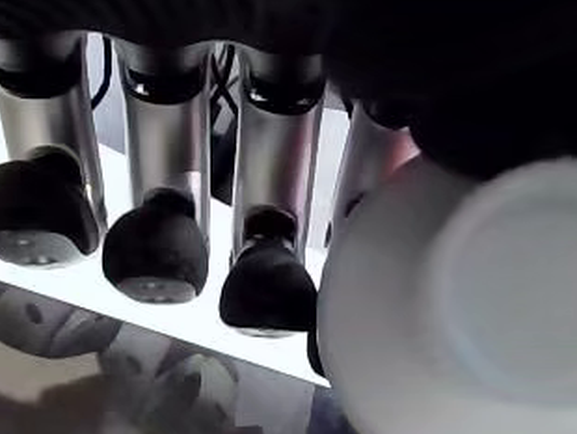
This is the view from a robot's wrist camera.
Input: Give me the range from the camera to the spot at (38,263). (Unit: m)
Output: Depth: 0.113 metres.
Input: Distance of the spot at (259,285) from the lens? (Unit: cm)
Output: About 11.5 centimetres from the camera.
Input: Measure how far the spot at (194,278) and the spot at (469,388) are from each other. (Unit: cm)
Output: About 6.5 centimetres apart.
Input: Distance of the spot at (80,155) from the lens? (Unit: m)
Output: Approximately 0.124 metres.
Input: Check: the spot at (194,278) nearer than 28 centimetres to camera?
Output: Yes.
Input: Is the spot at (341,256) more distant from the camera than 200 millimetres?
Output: No.
